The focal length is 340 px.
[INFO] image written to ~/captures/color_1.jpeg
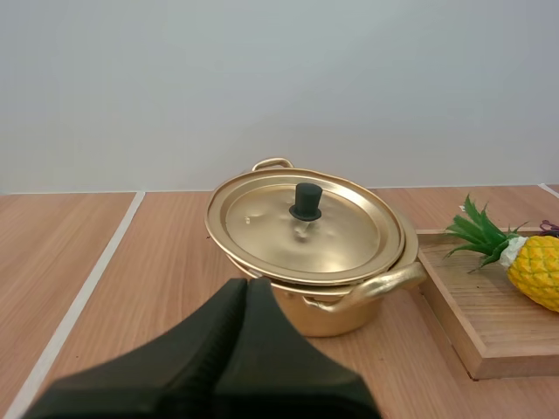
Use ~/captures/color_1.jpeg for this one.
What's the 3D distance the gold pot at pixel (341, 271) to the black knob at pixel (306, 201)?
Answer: 0.069 m
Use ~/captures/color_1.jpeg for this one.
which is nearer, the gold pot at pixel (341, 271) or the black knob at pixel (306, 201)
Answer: the gold pot
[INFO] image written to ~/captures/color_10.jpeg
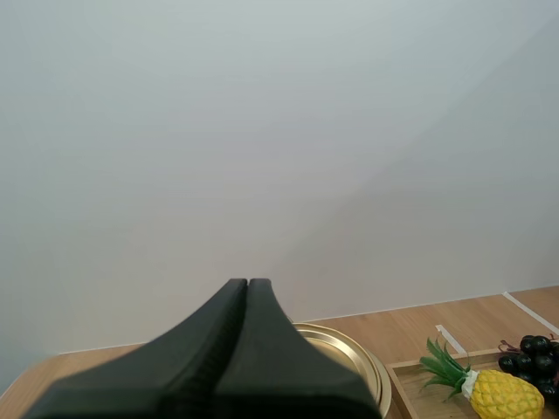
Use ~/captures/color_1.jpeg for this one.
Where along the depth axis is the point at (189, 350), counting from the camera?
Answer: 0.067 m
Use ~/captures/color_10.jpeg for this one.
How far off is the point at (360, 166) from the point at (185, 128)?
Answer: 0.259 m
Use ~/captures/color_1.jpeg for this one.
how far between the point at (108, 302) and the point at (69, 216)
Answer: 0.181 m
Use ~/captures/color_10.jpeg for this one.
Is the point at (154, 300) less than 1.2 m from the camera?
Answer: yep
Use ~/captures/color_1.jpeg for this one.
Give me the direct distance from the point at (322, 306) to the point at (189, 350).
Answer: 0.173 m
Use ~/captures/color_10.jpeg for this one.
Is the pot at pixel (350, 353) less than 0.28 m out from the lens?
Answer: nope
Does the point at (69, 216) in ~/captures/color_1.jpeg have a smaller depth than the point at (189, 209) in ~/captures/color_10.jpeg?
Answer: yep
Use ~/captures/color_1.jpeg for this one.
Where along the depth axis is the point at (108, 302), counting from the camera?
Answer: 0.303 m
